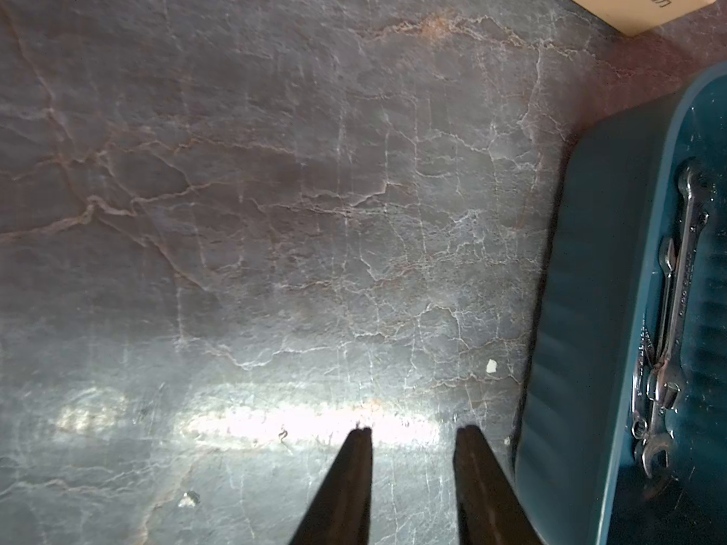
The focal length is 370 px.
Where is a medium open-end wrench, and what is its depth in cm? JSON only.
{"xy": [696, 192], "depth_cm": 24.1}
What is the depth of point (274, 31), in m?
0.145
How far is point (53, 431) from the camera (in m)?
0.125
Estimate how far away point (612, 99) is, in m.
0.221
